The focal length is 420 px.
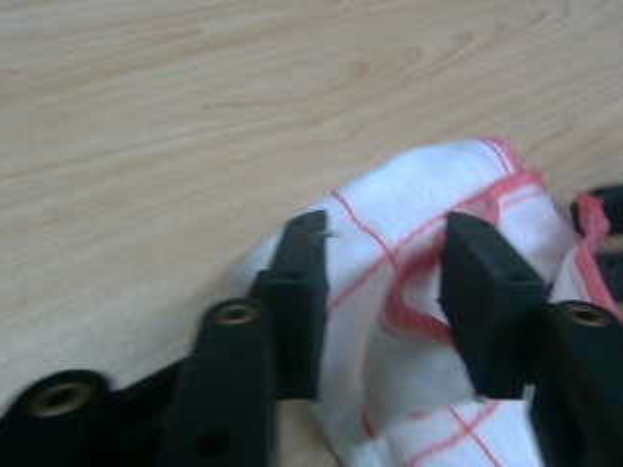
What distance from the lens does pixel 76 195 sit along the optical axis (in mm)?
177

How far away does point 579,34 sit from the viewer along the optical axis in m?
0.303

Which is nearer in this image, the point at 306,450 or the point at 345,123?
the point at 306,450

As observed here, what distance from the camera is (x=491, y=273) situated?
0.074 metres

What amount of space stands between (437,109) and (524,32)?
0.421 feet

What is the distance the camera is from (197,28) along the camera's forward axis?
0.245 m

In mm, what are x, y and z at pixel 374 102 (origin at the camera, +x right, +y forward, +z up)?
(35, 230, 72)

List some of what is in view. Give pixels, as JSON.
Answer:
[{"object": "cloth", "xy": [421, 195]}]

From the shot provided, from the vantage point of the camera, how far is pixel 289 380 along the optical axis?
0.076 m

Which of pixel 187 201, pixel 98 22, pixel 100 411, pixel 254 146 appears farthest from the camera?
pixel 98 22

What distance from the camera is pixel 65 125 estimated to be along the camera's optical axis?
19.6 cm

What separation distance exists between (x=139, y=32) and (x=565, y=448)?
262 mm

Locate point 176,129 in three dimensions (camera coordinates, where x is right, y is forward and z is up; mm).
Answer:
(-62, 202, 48)

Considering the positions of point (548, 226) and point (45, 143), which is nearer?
point (548, 226)

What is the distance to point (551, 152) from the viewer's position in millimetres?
227

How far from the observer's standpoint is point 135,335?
0.150m

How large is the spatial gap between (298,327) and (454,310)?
3.6cm

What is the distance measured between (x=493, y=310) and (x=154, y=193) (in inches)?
5.89
